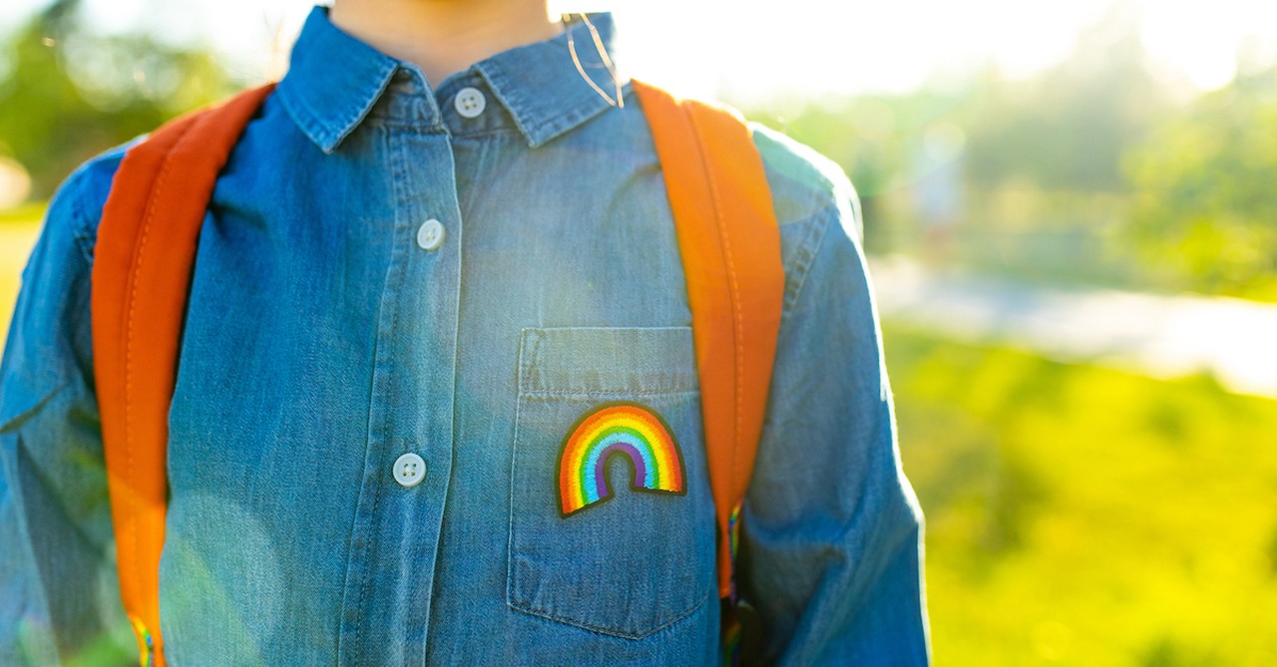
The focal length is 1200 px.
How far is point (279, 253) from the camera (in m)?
0.459
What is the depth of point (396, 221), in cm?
46.6
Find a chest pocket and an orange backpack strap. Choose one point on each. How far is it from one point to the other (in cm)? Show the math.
Chest pocket: at (608, 480), depth ≈ 45.3 cm
Orange backpack strap: at (721, 284), depth ≈ 46.7 cm
Offset in the image plane ≈ 8.6 cm
Depth offset = 46.7 − 45.3 = 1.4 cm
Total distance = √(offset in the image plane² + depth offset²) = √(8.6² + 1.4²) = 8.7 cm
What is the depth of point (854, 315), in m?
0.478
